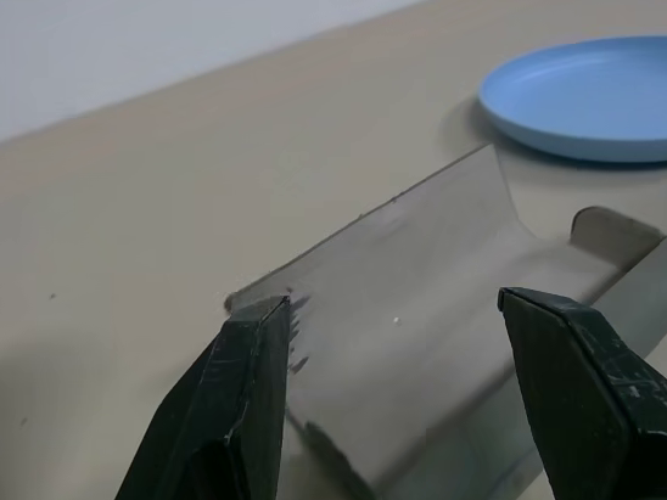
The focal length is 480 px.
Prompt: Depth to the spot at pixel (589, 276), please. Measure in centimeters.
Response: Approximately 19.5 centimeters.

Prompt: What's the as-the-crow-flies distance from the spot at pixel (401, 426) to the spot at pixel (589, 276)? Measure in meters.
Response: Estimated: 0.104 meters.

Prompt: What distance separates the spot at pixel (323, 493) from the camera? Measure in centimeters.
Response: Estimated at 14.6 centimeters.

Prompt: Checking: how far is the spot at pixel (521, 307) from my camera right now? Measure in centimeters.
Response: About 9.6 centimeters.

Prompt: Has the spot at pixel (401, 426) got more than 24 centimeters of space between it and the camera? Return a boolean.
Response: false

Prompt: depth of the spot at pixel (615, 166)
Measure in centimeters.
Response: Estimated at 27.2 centimeters.

